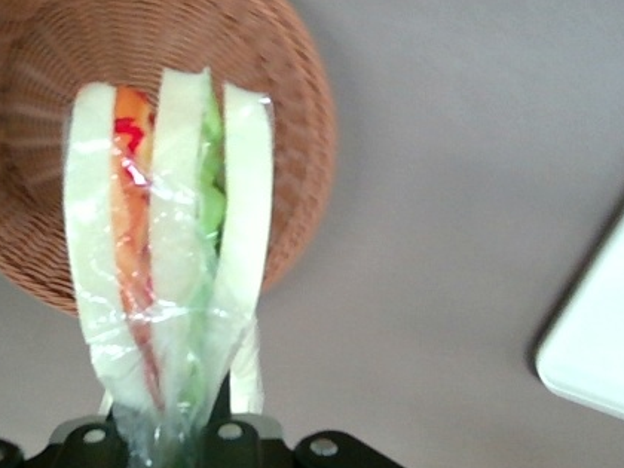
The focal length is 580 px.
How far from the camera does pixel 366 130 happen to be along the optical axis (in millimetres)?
441

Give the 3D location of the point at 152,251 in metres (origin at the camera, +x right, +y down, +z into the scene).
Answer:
(-0.039, 0.004, 0.136)

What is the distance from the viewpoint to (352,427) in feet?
1.794

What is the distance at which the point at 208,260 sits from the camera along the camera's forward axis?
0.140 m

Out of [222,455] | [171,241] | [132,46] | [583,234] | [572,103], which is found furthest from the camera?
[583,234]

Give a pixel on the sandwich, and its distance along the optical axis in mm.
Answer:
[165,247], 137 mm

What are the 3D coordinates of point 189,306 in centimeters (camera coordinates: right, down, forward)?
(-2.9, 1.7, 13.5)

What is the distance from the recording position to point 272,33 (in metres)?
0.369

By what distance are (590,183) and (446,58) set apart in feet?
0.493

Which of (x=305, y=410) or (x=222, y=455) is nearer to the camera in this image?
(x=222, y=455)

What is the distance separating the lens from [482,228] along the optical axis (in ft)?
1.557

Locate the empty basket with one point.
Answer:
(40, 37)

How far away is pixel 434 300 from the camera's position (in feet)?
1.635

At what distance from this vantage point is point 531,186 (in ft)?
1.517

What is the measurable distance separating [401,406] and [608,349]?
0.584ft

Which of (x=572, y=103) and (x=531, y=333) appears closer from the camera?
(x=572, y=103)

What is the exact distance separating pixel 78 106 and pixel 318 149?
25.3 centimetres

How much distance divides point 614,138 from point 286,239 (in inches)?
10.13

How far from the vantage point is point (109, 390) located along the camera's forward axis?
0.425ft
